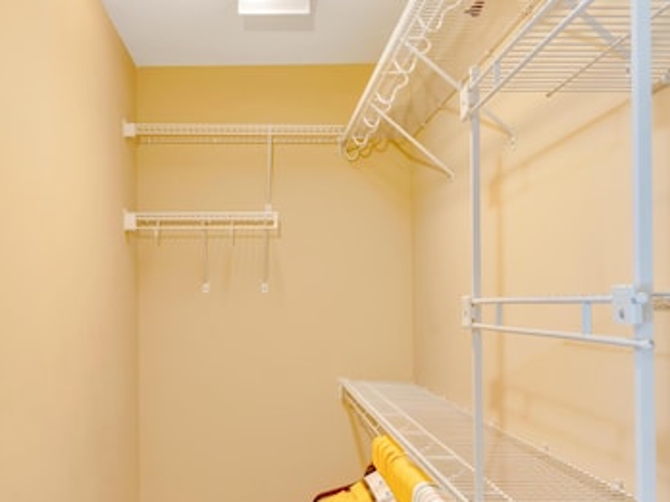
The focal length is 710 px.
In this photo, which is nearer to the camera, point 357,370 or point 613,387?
point 613,387

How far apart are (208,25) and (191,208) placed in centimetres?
80

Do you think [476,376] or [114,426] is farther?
[114,426]

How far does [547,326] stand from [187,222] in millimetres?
1799

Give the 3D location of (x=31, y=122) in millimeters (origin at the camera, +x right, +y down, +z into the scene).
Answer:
(-745, -317, 1690)

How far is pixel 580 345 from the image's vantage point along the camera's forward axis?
1.65 m

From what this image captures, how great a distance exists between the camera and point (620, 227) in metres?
1.49

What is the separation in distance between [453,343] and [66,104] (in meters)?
1.56

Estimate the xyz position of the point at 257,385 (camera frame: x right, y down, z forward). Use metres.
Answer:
(-0.36, 0.61, 3.15)

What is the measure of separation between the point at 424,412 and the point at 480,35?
3.97 feet

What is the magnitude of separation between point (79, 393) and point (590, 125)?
1573 mm

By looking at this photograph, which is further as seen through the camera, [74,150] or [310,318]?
[310,318]

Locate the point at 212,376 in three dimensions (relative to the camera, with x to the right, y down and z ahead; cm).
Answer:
(-56, 57, 313)

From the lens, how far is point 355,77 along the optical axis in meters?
3.27

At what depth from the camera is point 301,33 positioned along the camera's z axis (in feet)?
9.52

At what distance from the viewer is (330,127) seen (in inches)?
124

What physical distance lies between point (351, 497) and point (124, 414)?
103cm

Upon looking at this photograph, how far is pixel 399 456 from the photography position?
1956 mm

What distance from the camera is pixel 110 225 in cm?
259

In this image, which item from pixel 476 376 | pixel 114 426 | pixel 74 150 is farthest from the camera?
pixel 114 426

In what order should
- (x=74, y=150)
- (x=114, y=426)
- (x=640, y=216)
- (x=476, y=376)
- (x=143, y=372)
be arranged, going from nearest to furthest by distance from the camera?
(x=640, y=216) < (x=476, y=376) < (x=74, y=150) < (x=114, y=426) < (x=143, y=372)

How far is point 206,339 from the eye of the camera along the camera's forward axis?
10.3 ft

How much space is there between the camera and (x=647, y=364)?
86 centimetres
